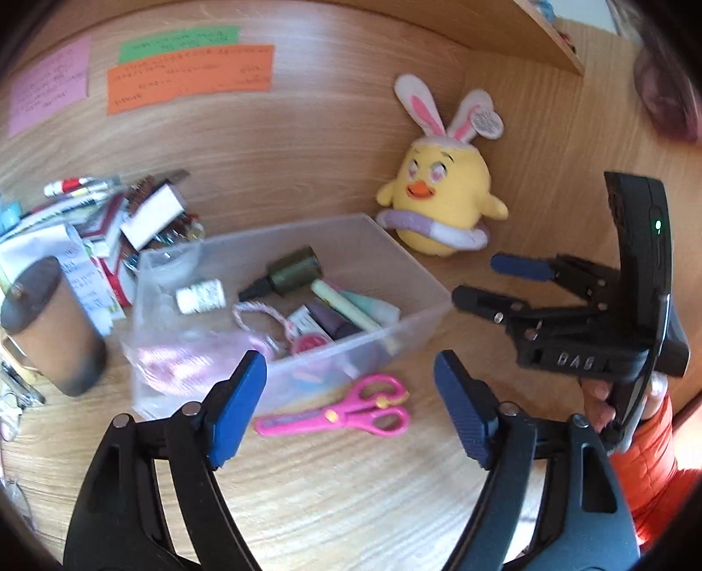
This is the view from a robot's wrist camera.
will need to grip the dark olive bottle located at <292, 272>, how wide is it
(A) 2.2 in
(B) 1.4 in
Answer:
(B)
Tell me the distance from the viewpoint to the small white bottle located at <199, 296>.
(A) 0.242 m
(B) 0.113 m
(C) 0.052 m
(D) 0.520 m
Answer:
(A)
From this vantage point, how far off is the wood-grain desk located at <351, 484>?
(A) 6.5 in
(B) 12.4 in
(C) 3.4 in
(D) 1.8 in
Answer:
(A)
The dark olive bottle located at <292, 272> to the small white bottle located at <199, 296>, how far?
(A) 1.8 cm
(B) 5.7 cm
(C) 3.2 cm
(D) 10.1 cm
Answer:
(D)
